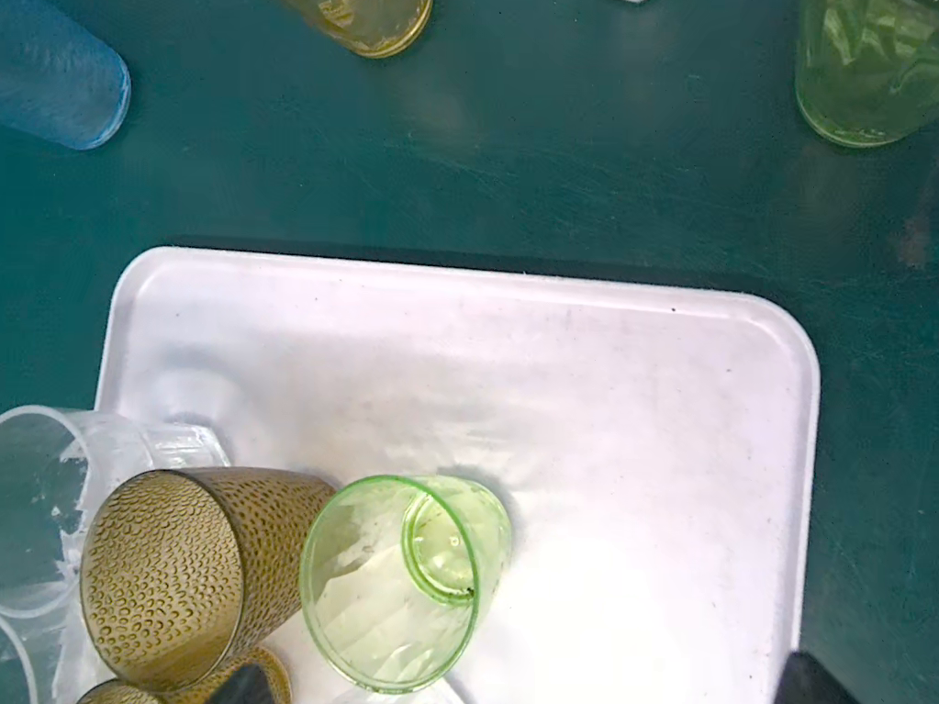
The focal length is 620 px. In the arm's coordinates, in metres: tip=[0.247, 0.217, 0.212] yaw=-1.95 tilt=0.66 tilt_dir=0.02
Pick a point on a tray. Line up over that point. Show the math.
Tray: at (624, 405)
Where the gripper would land: (624, 518)
Gap right in the image ≈ 0.002 m
Gap up in the image ≈ 0.049 m
Image right, in the arm's axes = (cos(yaw), sin(yaw)) = (cos(-1.95), sin(-1.95)) = (-0.370, -0.929)
Image up, in the arm's axes = (-sin(yaw), cos(yaw)) = (0.929, -0.370)
Move = gap right × image right + gap up × image up = 0.002 × (-0.370, -0.929) + 0.049 × (0.929, -0.370) = (0.045, -0.020) m
Goal = tip + move = (0.247, 0.217) + (0.045, -0.020) = (0.292, 0.197) m
Distance to move = √(0.045² + (-0.020)²) = 0.049 m
Lined up before the move (within 0.02 m)? 0.049 ≥ 0.02, so no
